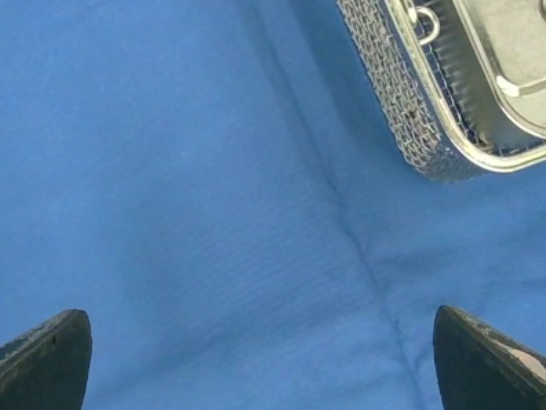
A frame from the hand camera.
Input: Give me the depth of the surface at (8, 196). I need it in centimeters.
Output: 28.6 cm.
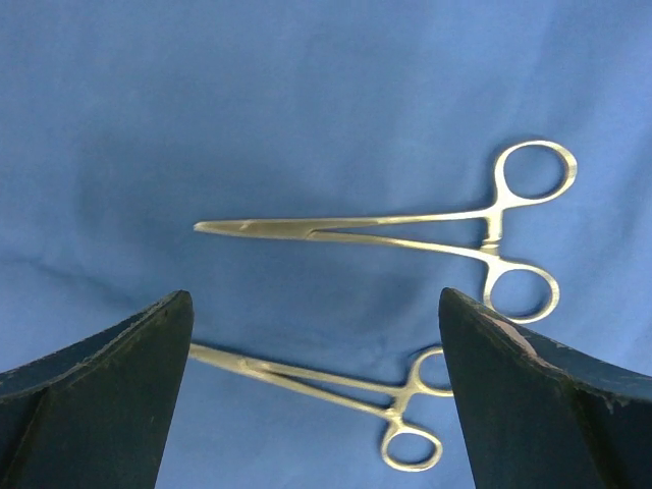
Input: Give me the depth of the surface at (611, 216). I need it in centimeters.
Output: 16.8 cm.
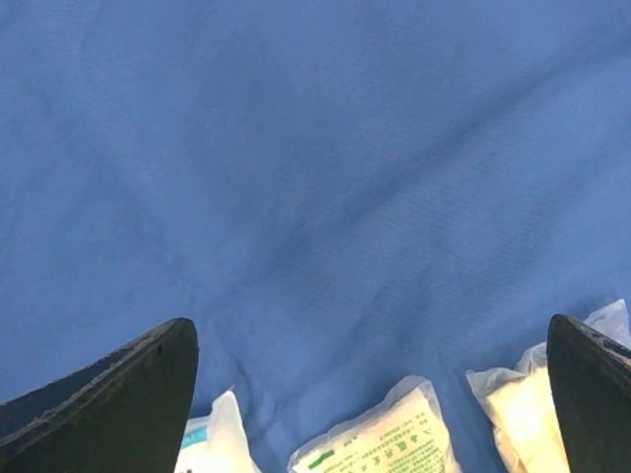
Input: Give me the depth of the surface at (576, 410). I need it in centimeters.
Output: 12.0 cm.
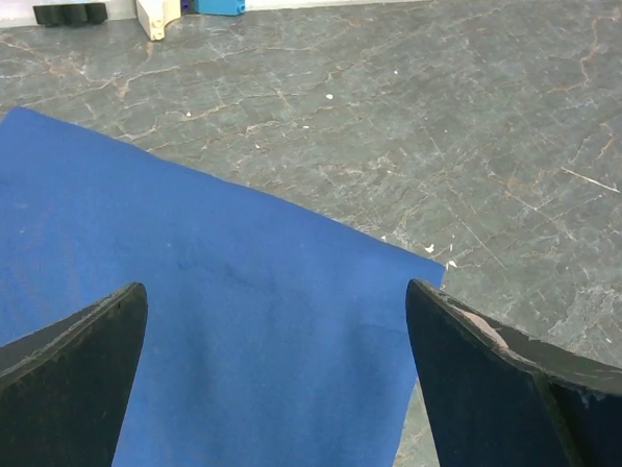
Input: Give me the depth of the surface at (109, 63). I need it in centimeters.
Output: 46.8 cm.
